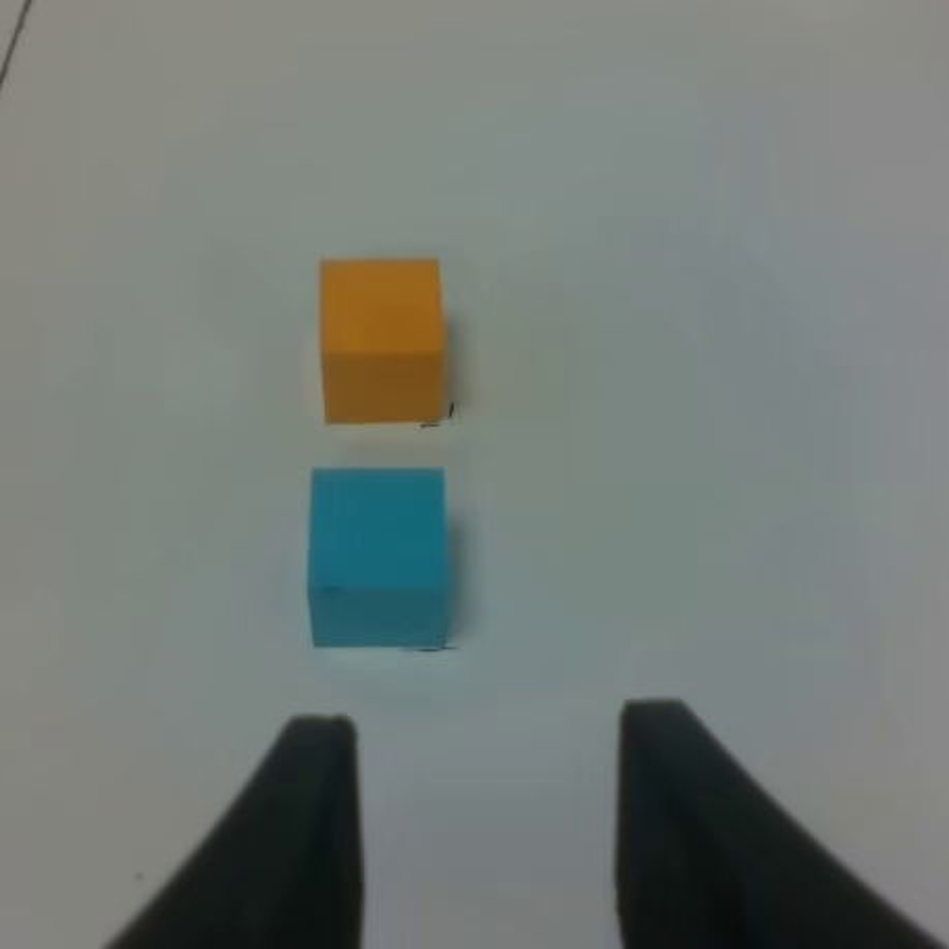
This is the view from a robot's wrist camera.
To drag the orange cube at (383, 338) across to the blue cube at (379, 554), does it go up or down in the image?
down
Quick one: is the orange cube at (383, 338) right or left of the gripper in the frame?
left
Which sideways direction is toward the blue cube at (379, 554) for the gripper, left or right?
left
